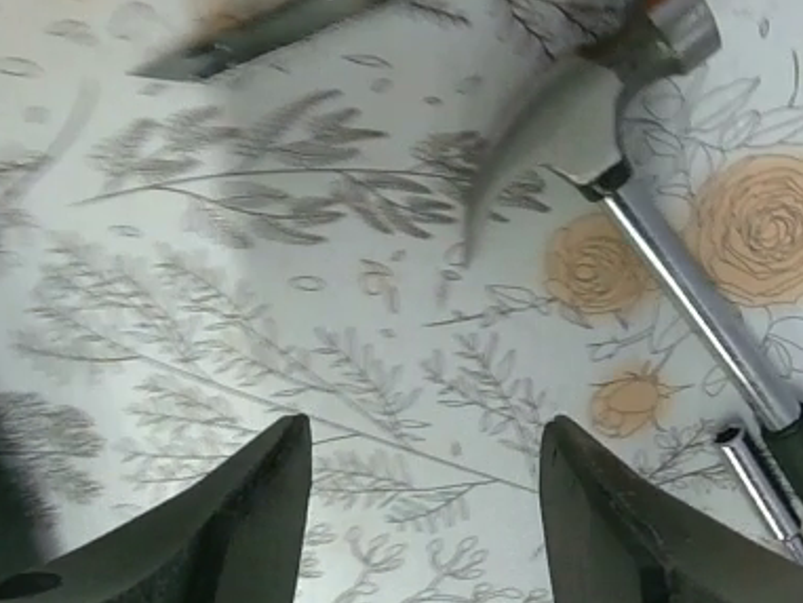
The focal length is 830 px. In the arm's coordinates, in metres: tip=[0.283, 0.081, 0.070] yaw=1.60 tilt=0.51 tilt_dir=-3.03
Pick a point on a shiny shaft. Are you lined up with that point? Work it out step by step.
Shiny shaft: at (707, 310)
Where the gripper would land: (438, 311)
Error right in the image ≈ 0.066 m
Error up in the image ≈ 0.002 m
Image right, in the arm's axes = (cos(yaw), sin(yaw)) = (cos(1.60), sin(1.60)) = (-0.029, 1.000)
Image up, in the arm's axes = (-sin(yaw), cos(yaw)) = (-1.000, -0.029)
Move = error right * image right + error up * image up = 0.066 * (-0.029, 1.000) + 0.002 * (-1.000, -0.029) = (-0.004, 0.066) m
New position = tip + move = (0.283, 0.081) + (-0.004, 0.066) = (0.279, 0.147) m
Length of the move = sqrt((-0.004)^2 + 0.066^2) = 0.066 m
Lined up (within 0.02 m)? 0.066 >= 0.02, so no
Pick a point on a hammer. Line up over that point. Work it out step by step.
Hammer: at (561, 125)
Where the gripper would land: (438, 311)
Error right in the image ≈ 0.027 m
Error up in the image ≈ 0.048 m
Image right, in the arm's axes = (cos(yaw), sin(yaw)) = (cos(1.60), sin(1.60)) = (-0.029, 1.000)
Image up, in the arm's axes = (-sin(yaw), cos(yaw)) = (-1.000, -0.029)
Move = error right * image right + error up * image up = 0.027 * (-0.029, 1.000) + 0.048 * (-1.000, -0.029) = (-0.049, 0.026) m
New position = tip + move = (0.283, 0.081) + (-0.049, 0.026) = (0.234, 0.107) m
Length of the move = sqrt((-0.049)^2 + 0.026^2) = 0.055 m
Already lined up (within 0.02 m)? 0.055 >= 0.02, so no
